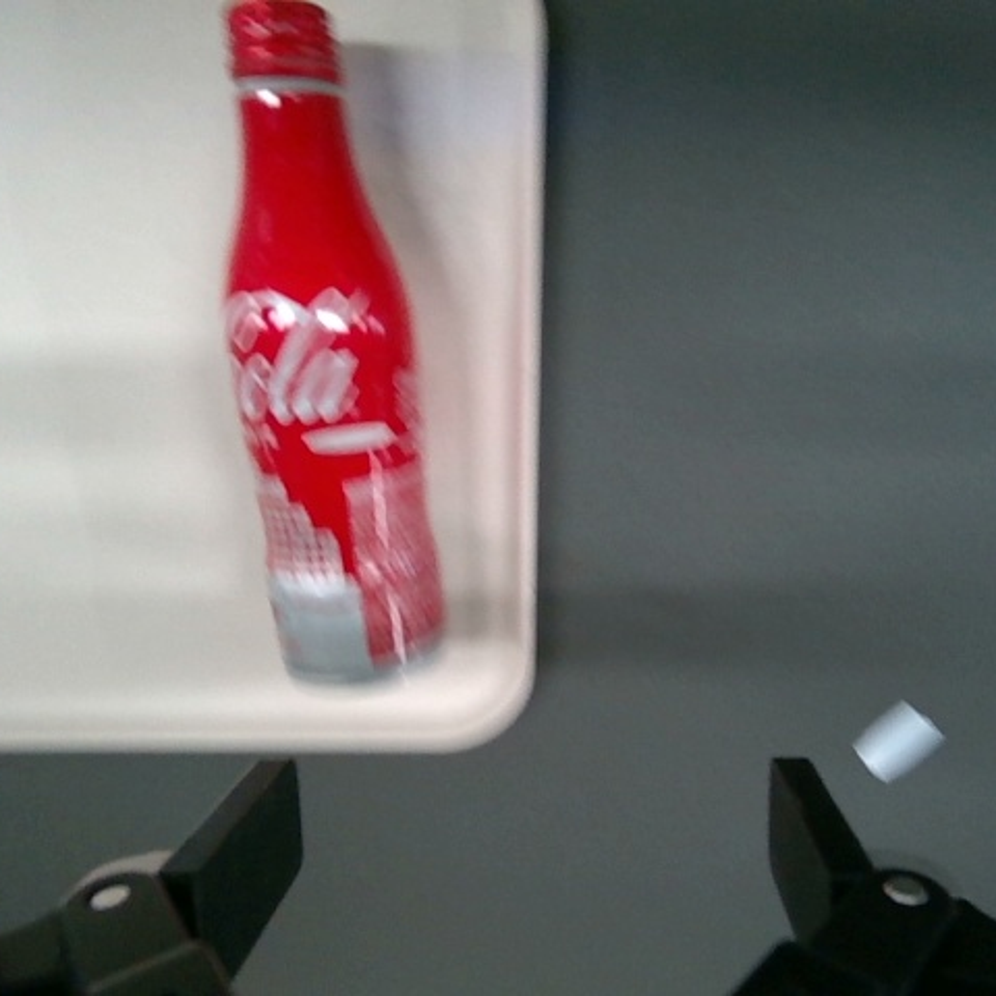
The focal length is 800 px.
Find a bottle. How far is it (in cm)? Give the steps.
Pixel: (320, 343)
Edges: (230, 351), (408, 326)
Apparent size = √((408 - 230)² + (351 - 326)²) = 180 px
True size ≈ 4.7 cm
Depth = focal length × true size / apparent size = 800 × 4.7 / 180 = 20.9 cm
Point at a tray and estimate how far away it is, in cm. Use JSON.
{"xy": [84, 596], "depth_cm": 27.5}
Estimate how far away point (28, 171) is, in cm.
23.7
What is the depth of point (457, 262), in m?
0.253
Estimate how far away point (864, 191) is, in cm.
25.5
